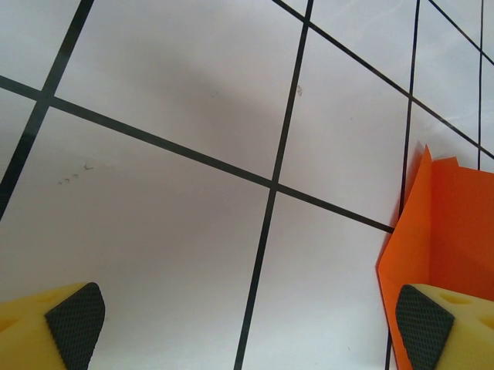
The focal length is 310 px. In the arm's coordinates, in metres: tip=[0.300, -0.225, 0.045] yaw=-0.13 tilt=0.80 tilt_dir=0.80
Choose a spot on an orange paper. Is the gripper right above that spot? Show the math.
Orange paper: at (440, 247)
Spot straight below the gripper: (201, 281)
Offset right in the picture ≈ 0.169 m
Offset up in the picture ≈ 0.009 m
Picture right, in the arm's axes = (cos(yaw), sin(yaw)) = (cos(-0.13), sin(-0.13)) = (0.992, -0.130)
Picture up, in the arm's axes = (-sin(yaw), cos(yaw)) = (0.130, 0.992)
Move = offset right · picture right + offset up · picture up = 0.169 · (0.992, -0.130) + 0.009 · (0.130, 0.992) = (0.169, -0.013) m
Target = tip + move = (0.300, -0.225) + (0.169, -0.013) = (0.469, -0.238) m
Distance to move = √(0.169² + (-0.013)²) = 0.169 m
Lined up (within 0.02 m)? 0.169 ≥ 0.02, so no
